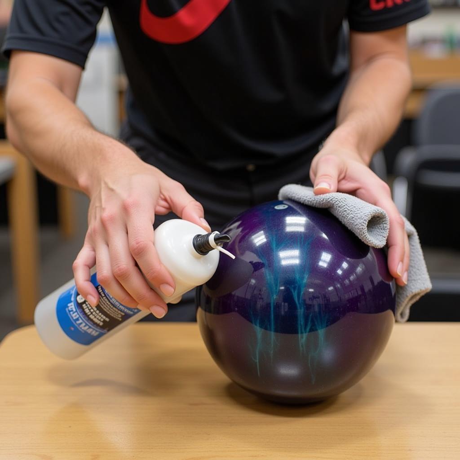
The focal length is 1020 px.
Query: camera to the bottle nozzle distance pls
(A) 1028 millimeters
(B) 1842 millimeters
(C) 574 millimeters
(D) 320 millimeters
Result: (A) 1028 millimeters
Query: What's the actual width across the bowling ball @ column 295, row 303?
(A) 136 millimeters
(B) 55 millimeters
(C) 214 millimeters
(D) 86 millimeters
Result: (C) 214 millimeters
Query: Determine the physical width of the spray bottle @ column 112, row 315.
(A) 117 millimeters
(B) 195 millimeters
(C) 70 millimeters
(D) 323 millimeters
Result: (C) 70 millimeters
Query: How far is the bowling ball @ column 295, row 303 from me, looking through this camera?
(A) 2256 millimeters
(B) 4836 millimeters
(C) 1052 millimeters
Result: (C) 1052 millimeters
Query: How far off is the gray towel @ column 370, row 235 from whoever took this picture?
(A) 2387 millimeters
(B) 1094 millimeters
(C) 11371 millimeters
(D) 5210 millimeters
Result: (B) 1094 millimeters
Query: The spray bottle @ column 112, row 315 — real length?
(A) 233 millimeters
(B) 592 millimeters
(C) 371 millimeters
Result: (A) 233 millimeters
